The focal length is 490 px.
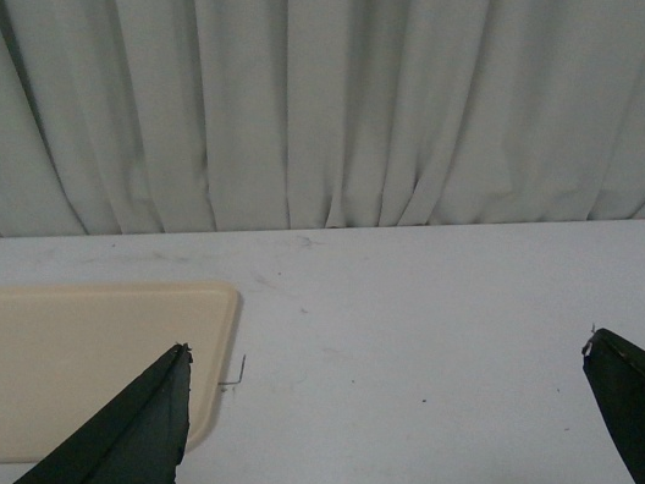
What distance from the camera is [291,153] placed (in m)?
0.583

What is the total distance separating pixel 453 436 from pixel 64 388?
1.122 ft

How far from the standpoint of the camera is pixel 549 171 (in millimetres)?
618

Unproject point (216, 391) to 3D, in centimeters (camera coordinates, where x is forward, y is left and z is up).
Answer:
(43.1, 9.3, -13.2)

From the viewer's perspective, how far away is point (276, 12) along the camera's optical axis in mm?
487

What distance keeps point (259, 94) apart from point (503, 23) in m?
0.271

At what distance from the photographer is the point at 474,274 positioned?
1.885ft

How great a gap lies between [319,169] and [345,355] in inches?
9.48

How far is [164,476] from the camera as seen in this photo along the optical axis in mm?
85

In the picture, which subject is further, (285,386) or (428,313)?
(428,313)

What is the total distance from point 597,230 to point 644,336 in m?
0.215

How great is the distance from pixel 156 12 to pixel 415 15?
0.844 feet

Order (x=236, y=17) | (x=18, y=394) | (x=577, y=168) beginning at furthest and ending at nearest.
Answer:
(x=577, y=168) > (x=236, y=17) > (x=18, y=394)

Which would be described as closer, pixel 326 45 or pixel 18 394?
pixel 18 394

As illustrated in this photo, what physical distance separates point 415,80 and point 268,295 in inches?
11.34

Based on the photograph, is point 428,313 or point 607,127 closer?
point 428,313

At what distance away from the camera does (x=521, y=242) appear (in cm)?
63.1

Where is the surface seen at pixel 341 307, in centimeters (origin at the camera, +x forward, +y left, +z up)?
(52.9, -2.1, -7.1)

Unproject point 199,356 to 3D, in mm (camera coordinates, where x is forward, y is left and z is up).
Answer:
(469, 118, -110)

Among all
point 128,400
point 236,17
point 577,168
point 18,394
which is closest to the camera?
point 128,400

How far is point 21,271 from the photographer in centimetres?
59.9

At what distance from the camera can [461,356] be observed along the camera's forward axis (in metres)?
0.462

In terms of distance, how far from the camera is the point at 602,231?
65.1cm
